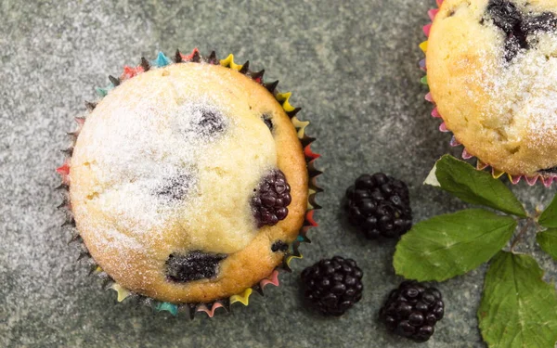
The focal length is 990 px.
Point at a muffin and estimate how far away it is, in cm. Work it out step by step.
Position in the image: (190, 180)
Edges: (151, 297), (231, 56)
Size in the image = sqrt((231 - 151)^2 + (297 - 56)^2) = 254 px
True size ≈ 6.7 cm
Depth = focal length * true size / size in the image = 990 * 6.7 / 254 = 26.1 cm
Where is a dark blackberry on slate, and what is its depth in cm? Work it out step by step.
Position in the image: (379, 206)
Edges: (351, 186), (409, 228)
Size in the image = sqrt((409 - 351)^2 + (228 - 186)^2) = 72 px
True size ≈ 2.2 cm
Depth = focal length * true size / size in the image = 990 * 2.2 / 72 = 30.2 cm
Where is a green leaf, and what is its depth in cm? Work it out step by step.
Position in the image: (451, 244)
Edges: (393, 264), (515, 222)
Size in the image = sqrt((515 - 393)^2 + (264 - 222)^2) = 129 px
True size ≈ 3.9 cm
Depth = focal length * true size / size in the image = 990 * 3.9 / 129 = 29.9 cm
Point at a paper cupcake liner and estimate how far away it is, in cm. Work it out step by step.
Position in the image: (292, 247)
Edges: (157, 310), (246, 61)
Size in the image = sqrt((246 - 157)^2 + (310 - 61)^2) = 264 px
True size ≈ 7.5 cm
Depth = focal length * true size / size in the image = 990 * 7.5 / 264 = 28.1 cm
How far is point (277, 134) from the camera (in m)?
0.27
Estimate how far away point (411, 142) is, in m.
0.31
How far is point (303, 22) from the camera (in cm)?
31.1
